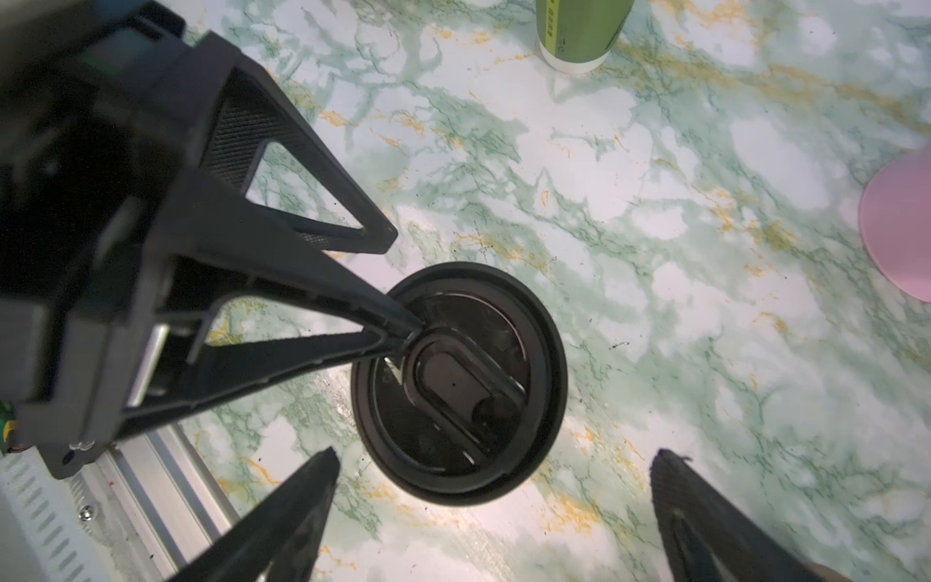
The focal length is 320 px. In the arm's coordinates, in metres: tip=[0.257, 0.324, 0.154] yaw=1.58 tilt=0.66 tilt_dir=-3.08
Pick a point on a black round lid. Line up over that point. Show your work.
Black round lid: at (457, 405)
Where the gripper would land: (488, 449)
Offset right in the image ≈ -0.011 m
Offset up in the image ≈ 0.014 m
Image right, in the arm's axes = (cos(yaw), sin(yaw)) = (cos(1.58), sin(1.58)) = (-0.009, 1.000)
Image up, in the arm's axes = (-sin(yaw), cos(yaw)) = (-1.000, -0.009)
Move = offset right × image right + offset up × image up = -0.011 × (-0.009, 1.000) + 0.014 × (-1.000, -0.009) = (-0.014, -0.011) m
New position = tip + move = (0.257, 0.324) + (-0.014, -0.011) = (0.243, 0.313) m
Length of the move = √((-0.014)² + (-0.011)²) = 0.018 m
Already lined up (within 0.02 m)? 0.018 < 0.02, so yes
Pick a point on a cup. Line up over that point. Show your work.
Cup: at (577, 25)
Where the gripper would land: (488, 449)
Offset right in the image ≈ 0.057 m
Offset up in the image ≈ 0.237 m
Image right, in the arm's axes = (cos(yaw), sin(yaw)) = (cos(1.58), sin(1.58)) = (-0.009, 1.000)
Image up, in the arm's axes = (-sin(yaw), cos(yaw)) = (-1.000, -0.009)
Move = offset right × image right + offset up × image up = 0.057 × (-0.009, 1.000) + 0.237 × (-1.000, -0.009) = (-0.238, 0.055) m
New position = tip + move = (0.257, 0.324) + (-0.238, 0.055) = (0.019, 0.379) m
Length of the move = √((-0.238)² + 0.055²) = 0.244 m
Already lined up (within 0.02 m)? 0.244 ≥ 0.02, so no
